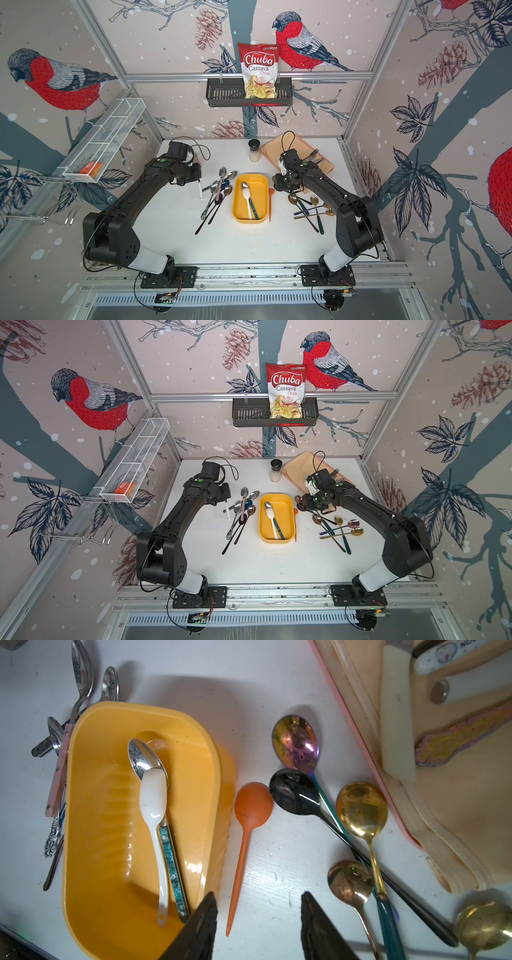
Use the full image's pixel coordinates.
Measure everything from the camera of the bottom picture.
**How far does the hand need to go straight ahead to be even with the storage box near (82,817)? Give it in mm. A rough figure will do.**
100 mm.

**Is the storage box near (82,817) sitting left or right of the fingertips?**
Left.

